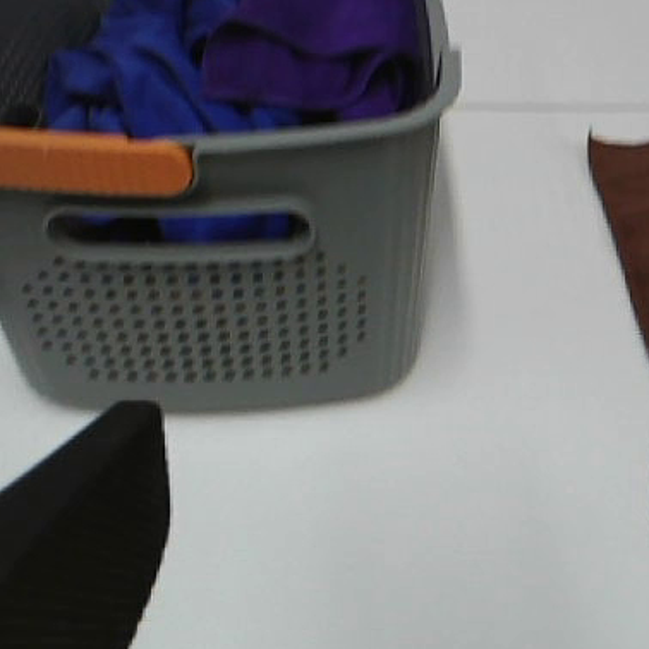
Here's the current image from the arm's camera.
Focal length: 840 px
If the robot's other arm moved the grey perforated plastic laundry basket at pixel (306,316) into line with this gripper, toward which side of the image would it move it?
right
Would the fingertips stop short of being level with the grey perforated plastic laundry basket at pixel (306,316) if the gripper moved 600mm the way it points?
no
